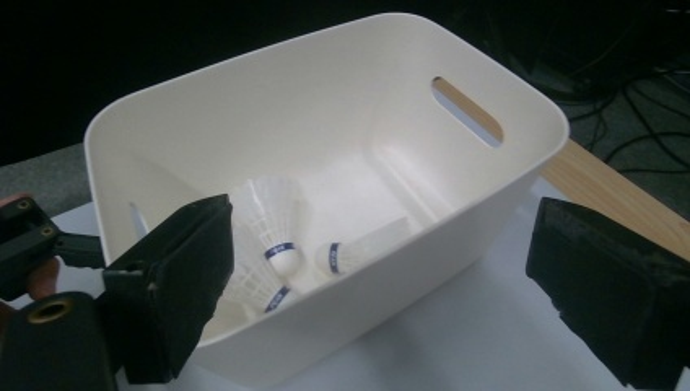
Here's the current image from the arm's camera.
the surface at (362, 300) range from camera (millimeters): 196
the surface at (26, 155) compared to the surface at (547, 360), nearer: surface at (547, 360)
depth reading for the surface at (148, 344) (millimeters): 62
the surface at (277, 248) depth (millimeters): 313
depth at the surface at (197, 373) (millimeters): 264
